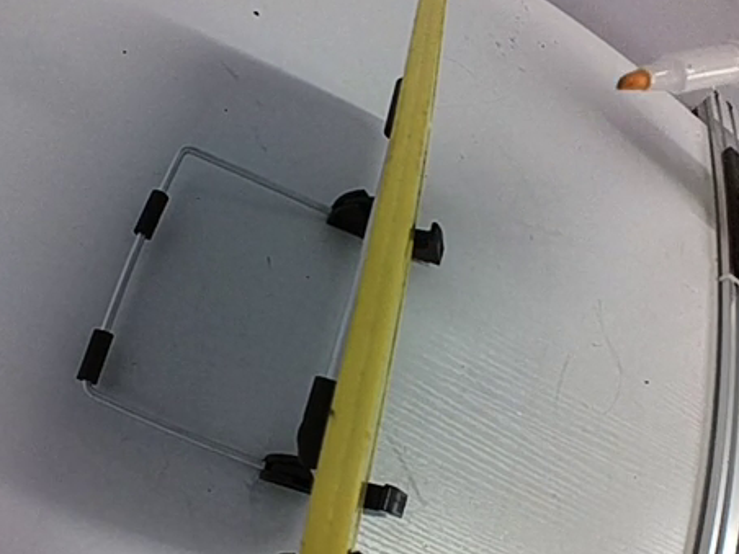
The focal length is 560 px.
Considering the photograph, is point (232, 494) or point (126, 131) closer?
point (232, 494)

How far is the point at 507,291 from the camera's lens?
1.208 feet

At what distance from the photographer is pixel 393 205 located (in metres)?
0.085

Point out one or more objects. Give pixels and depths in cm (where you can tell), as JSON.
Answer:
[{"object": "marker", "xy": [707, 67], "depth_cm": 8.9}, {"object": "wire stand", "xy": [210, 317]}]

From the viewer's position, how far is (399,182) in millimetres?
87

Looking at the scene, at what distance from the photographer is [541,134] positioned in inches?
18.06

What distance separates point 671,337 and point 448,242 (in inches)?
8.54

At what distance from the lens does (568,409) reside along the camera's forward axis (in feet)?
1.136

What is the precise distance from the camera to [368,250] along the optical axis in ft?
0.269

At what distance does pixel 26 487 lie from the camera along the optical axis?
0.219 metres

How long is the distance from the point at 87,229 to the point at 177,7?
21.0cm

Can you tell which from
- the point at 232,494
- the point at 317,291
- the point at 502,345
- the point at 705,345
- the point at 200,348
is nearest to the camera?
the point at 232,494

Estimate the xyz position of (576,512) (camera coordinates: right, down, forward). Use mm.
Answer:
(134, 148, 317)

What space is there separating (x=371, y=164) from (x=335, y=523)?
0.328 metres

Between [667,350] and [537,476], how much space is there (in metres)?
0.178

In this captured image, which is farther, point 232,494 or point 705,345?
point 705,345

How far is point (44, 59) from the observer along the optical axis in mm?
323

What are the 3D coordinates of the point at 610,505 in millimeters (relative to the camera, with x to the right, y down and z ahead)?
(164, 151, 328)
